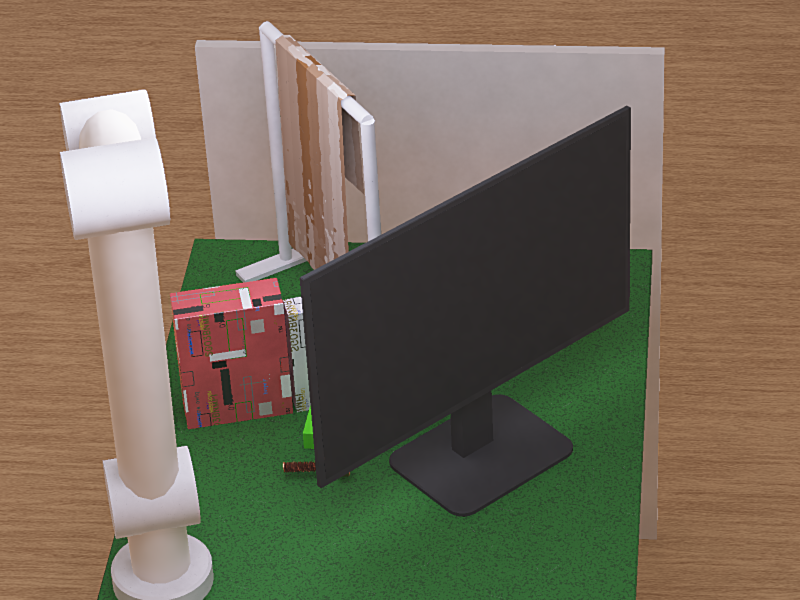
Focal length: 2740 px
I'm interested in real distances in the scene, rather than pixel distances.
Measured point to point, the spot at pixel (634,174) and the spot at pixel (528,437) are 2 ft apart.
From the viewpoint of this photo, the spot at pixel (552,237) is 12 ft away.
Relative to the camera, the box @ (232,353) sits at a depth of 13 ft.
